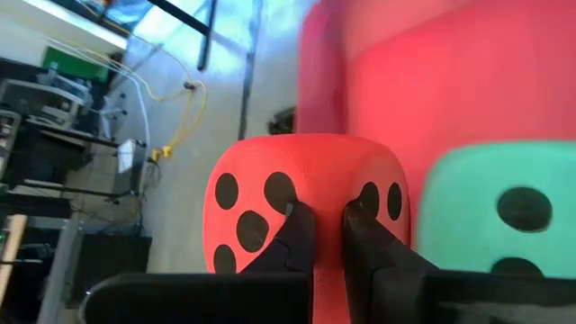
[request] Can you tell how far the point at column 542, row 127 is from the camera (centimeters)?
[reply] 19 centimeters
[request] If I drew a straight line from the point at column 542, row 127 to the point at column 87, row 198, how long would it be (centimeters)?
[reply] 304 centimeters
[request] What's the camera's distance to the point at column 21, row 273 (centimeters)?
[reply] 181 centimeters
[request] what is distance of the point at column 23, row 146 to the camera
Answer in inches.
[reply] 85 inches
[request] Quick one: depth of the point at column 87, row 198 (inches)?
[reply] 99 inches
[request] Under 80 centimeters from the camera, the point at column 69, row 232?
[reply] no
